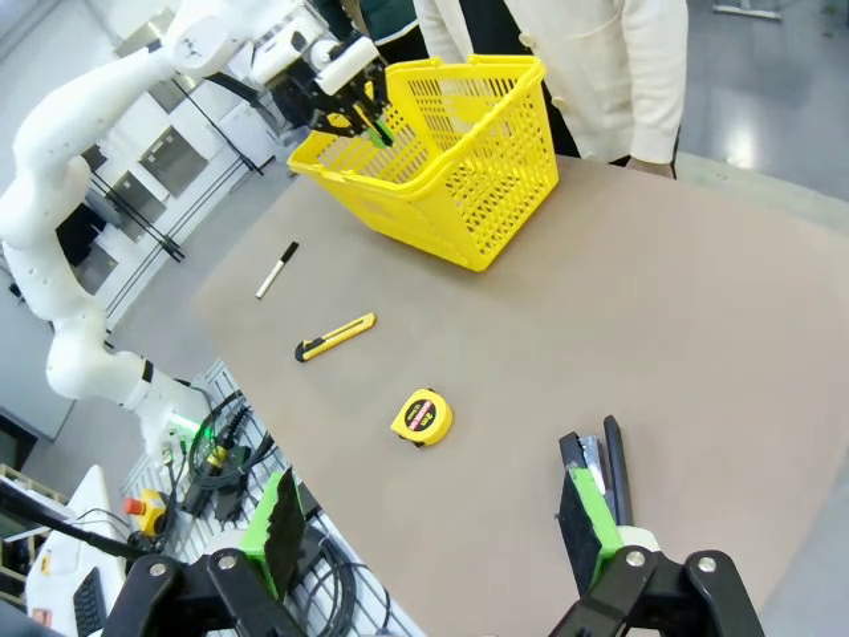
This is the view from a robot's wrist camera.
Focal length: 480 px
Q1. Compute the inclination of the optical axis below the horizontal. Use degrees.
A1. 43

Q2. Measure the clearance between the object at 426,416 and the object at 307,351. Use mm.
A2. 170

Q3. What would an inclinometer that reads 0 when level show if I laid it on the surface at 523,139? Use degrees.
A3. 83

